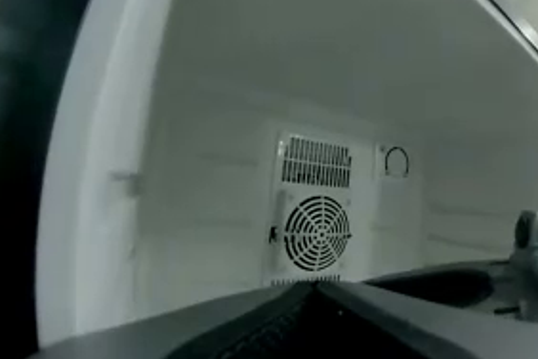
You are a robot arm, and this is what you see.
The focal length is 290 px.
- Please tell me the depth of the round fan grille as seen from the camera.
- ~29.7 cm
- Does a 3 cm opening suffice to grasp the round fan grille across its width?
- No
